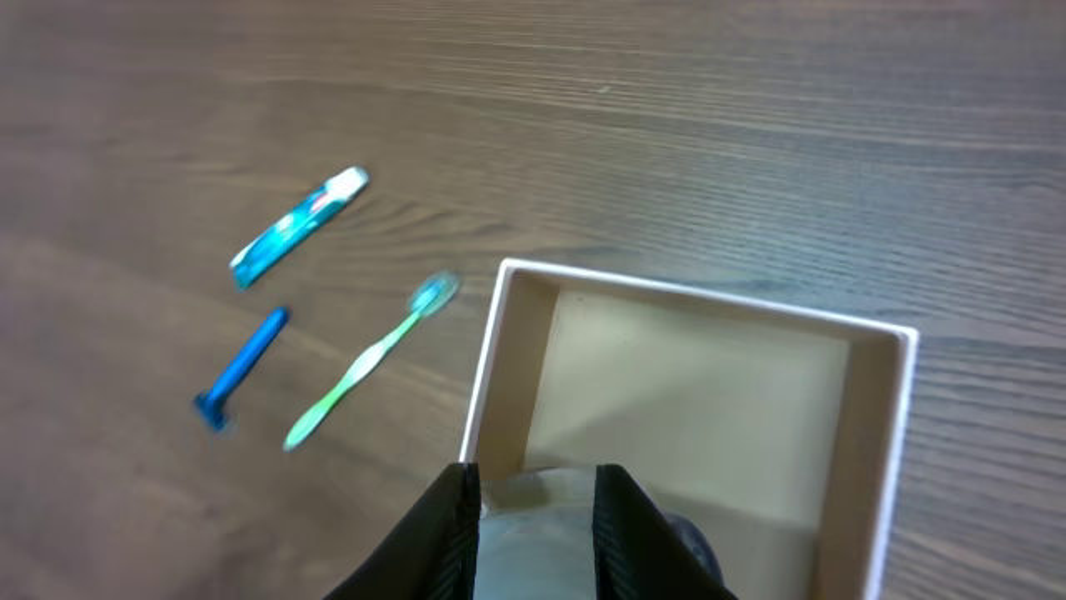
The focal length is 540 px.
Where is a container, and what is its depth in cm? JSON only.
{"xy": [730, 392], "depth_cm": 33.1}
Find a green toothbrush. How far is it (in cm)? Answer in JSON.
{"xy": [438, 289], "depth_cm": 38.8}
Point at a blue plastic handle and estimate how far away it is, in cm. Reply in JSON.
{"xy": [209, 402], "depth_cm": 44.8}
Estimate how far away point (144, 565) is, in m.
0.46
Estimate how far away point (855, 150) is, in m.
0.32
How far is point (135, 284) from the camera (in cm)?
50.2
